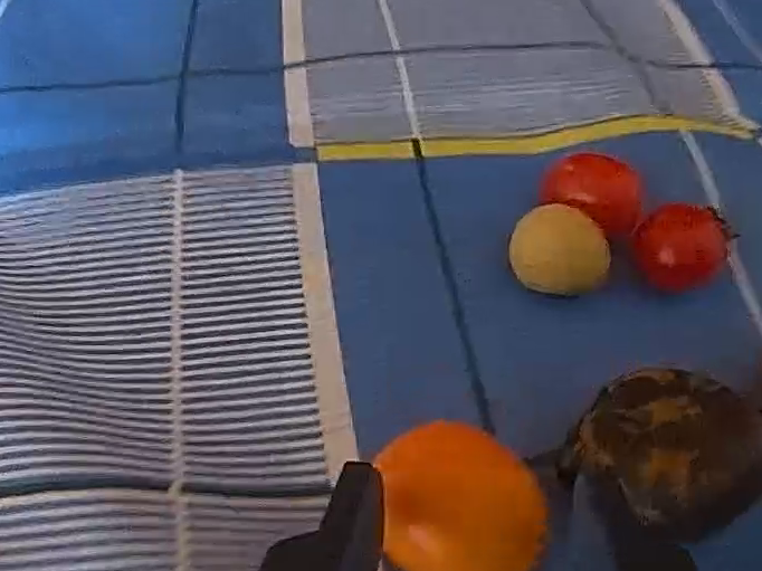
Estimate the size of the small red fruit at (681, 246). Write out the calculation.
True size ≈ 2.6 cm
Edge pixels: (649, 214), (711, 276)
Apparent size = √((711 - 649)² + (276 - 214)²) = 88 px
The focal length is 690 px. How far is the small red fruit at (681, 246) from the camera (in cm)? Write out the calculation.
Depth = focal length × true size / apparent size = 690 × 2.6 / 88 = 20.4 cm
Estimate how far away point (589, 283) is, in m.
0.19
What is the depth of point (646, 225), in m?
0.20
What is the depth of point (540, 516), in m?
0.14
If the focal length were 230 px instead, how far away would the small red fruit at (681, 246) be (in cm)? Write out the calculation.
Depth = focal length × true size / apparent size = 230 × 2.6 / 88 = 6.8 cm
